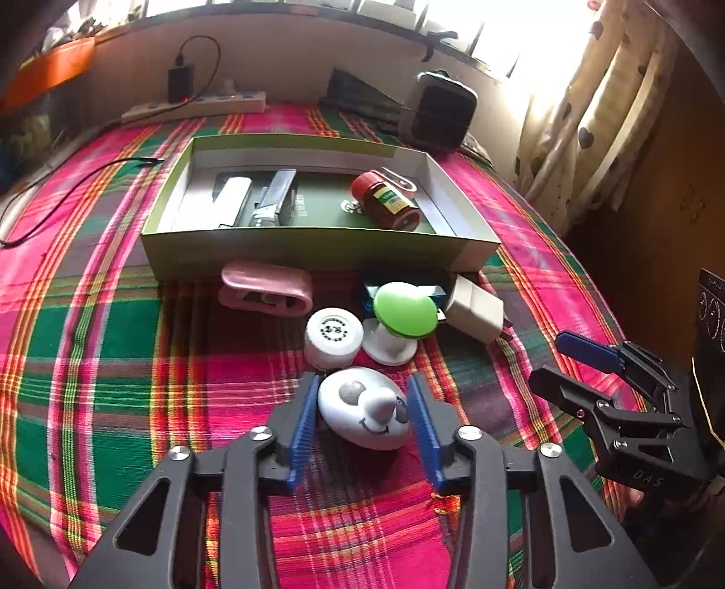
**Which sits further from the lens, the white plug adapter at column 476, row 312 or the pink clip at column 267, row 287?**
The white plug adapter.

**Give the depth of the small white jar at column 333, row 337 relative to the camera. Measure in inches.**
Approx. 5.0 inches.

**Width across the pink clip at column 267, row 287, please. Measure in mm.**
Approx. 25 millimeters.

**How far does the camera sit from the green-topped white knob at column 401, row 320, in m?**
Approx. 0.127 meters.

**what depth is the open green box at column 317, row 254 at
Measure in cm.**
Approx. 15.4 centimeters.

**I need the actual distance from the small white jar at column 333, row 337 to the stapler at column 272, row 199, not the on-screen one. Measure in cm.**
Approx. 9.6 centimeters.

